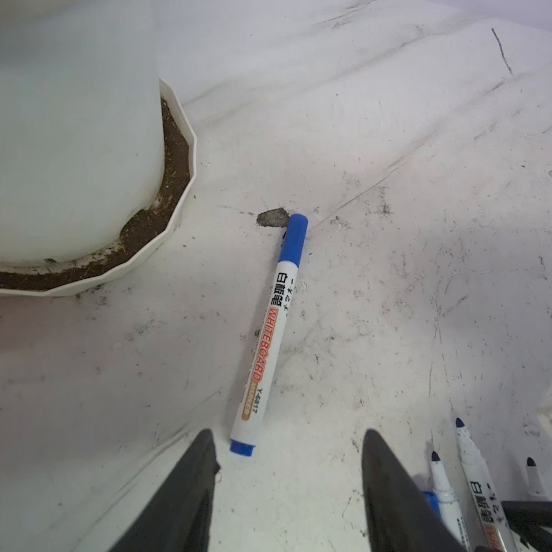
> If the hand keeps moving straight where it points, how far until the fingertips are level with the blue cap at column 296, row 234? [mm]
130
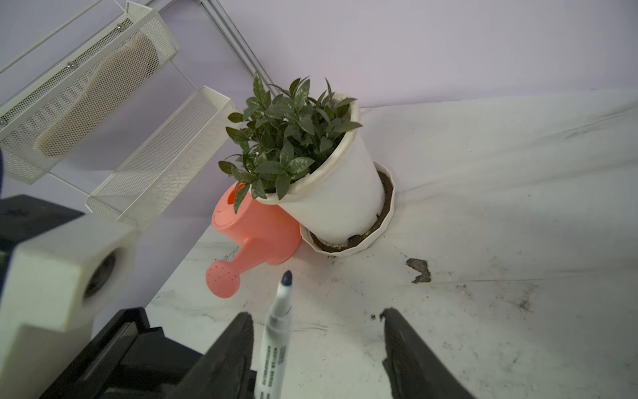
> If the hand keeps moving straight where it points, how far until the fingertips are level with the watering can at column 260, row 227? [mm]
209
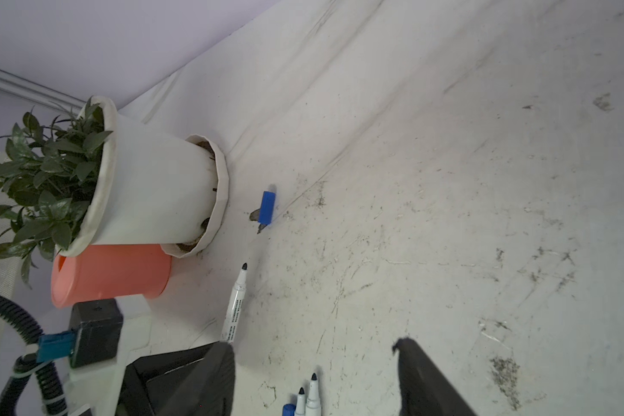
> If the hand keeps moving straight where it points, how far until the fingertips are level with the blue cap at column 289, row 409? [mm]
90
